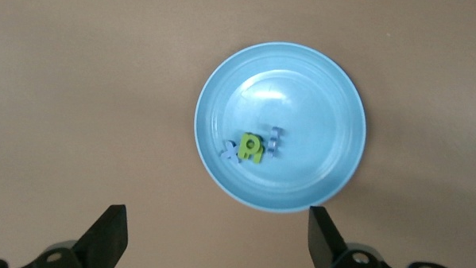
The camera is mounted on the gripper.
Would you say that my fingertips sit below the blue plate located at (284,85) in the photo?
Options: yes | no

yes

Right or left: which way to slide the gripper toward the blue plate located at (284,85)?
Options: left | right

right

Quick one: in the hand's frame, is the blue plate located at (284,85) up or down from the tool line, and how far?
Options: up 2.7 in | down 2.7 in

up 2.7 in

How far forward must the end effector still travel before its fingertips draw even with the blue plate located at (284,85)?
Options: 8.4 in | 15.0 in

8.4 in

